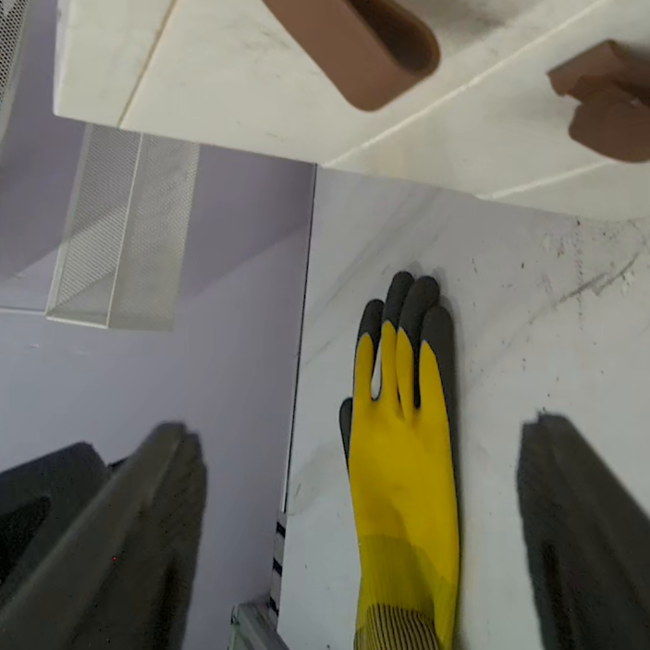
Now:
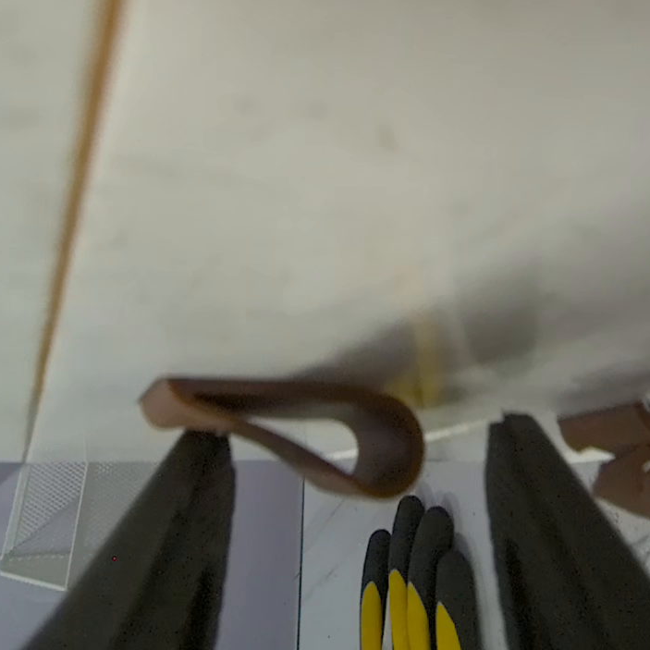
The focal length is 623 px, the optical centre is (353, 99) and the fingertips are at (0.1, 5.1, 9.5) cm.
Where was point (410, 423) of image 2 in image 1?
[433, 48]
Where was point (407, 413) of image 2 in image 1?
[431, 40]
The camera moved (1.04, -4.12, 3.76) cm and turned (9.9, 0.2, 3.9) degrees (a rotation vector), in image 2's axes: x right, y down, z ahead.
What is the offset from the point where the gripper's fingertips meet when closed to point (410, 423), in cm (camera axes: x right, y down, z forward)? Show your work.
Same point in image 1: (433, 48)
Lens distortion: small, but non-square pixels can throw off triangulation
Depth: about 9.5 cm
Right of the camera: about 0.9 cm
Down from the camera: about 4.6 cm
Offset = (right, down, depth) - fingertips = (0.9, 4.6, 9.5) - (0.1, 5.1, 9.5) = (0.8, -0.5, 0.0) cm
Between the fingers? yes
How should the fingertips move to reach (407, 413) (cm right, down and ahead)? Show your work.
Same point in image 1: (431, 40)
Lens distortion: small, but non-square pixels can throw off triangulation
Depth: about 9.5 cm
Right of the camera: about 0.8 cm
Down from the camera: about 4.5 cm
Offset = (right, down, depth) - fingertips = (0.8, 4.5, 9.5) - (0.1, 5.1, 9.5) = (0.7, -0.6, 0.0) cm
Between the fingers? yes
